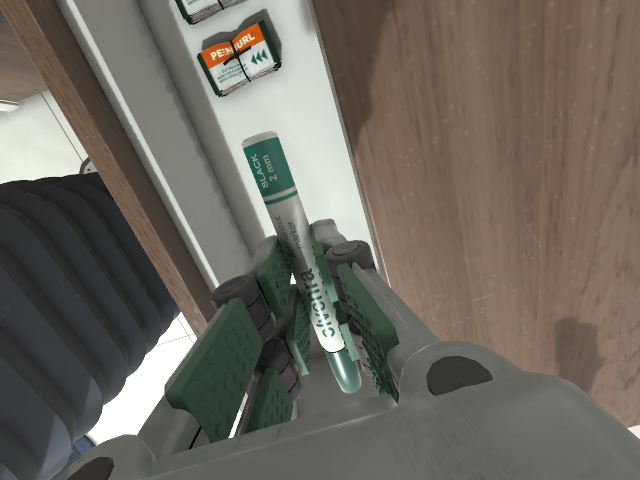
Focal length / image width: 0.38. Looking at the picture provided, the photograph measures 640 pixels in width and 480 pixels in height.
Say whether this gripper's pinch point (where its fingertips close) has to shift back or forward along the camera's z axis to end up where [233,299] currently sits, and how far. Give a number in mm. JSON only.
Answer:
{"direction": "back", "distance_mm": 46}

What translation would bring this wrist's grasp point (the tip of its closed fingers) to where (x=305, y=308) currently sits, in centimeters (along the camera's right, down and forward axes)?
(-0.3, 1.4, 0.9)

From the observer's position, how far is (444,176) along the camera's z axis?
0.19m

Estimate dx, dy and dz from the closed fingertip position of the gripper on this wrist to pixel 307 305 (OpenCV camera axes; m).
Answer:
(-0.002, 0.012, 0.009)

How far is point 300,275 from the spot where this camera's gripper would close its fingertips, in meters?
0.007

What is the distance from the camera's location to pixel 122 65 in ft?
0.73

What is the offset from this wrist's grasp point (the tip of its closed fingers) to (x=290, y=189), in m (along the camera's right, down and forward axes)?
(-0.009, -0.045, -0.010)

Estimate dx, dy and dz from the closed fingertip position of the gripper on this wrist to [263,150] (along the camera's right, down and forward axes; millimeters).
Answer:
(-19, -60, -18)

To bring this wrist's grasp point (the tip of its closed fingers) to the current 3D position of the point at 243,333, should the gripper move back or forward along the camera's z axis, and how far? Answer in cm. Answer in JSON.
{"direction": "back", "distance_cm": 4.9}

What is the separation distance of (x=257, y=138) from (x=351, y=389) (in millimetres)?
146

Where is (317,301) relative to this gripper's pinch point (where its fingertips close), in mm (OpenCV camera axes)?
(3, 9, 6)

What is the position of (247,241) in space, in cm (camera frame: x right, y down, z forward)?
(-10.8, 0.2, 38.7)

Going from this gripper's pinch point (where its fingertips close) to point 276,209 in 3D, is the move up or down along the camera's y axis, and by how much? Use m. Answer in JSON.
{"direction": "up", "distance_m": 0.036}

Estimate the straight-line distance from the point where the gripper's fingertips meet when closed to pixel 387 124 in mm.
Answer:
122

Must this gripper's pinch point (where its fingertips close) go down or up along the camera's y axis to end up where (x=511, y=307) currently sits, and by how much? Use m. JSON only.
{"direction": "down", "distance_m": 0.038}

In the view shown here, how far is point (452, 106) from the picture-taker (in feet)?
0.57

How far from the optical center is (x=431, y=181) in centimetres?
19.0

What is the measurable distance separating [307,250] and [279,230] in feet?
0.05

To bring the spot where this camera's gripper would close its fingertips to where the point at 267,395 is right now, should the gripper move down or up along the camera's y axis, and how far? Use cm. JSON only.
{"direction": "down", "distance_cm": 2.7}

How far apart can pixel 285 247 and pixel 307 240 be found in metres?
0.01
